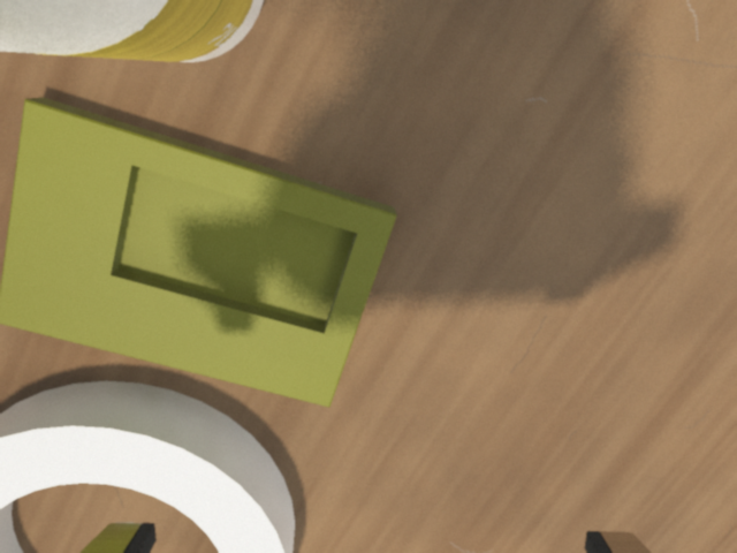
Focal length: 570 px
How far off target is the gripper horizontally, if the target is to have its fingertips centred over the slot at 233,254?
2.0 inches.
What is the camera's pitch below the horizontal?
70 degrees.
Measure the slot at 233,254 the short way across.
1.2 inches.
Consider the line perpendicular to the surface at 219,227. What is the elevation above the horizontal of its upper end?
90 degrees.
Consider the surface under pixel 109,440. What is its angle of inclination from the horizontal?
0 degrees.
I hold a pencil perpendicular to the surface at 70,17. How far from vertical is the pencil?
71 degrees.
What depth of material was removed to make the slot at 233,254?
0.2 inches.
